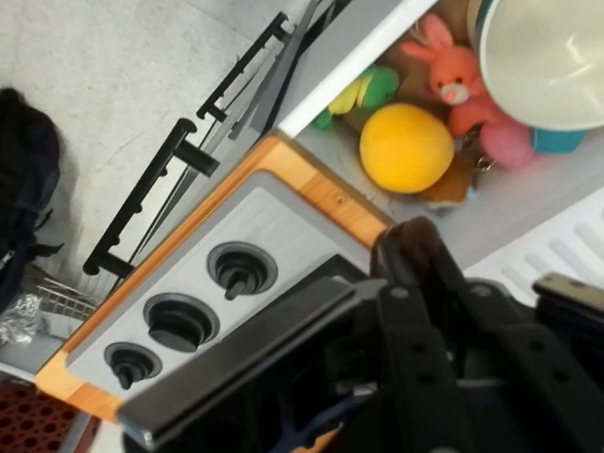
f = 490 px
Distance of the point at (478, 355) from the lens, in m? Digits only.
0.096
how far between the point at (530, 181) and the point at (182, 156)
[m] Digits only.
0.260
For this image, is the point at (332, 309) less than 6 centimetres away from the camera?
no
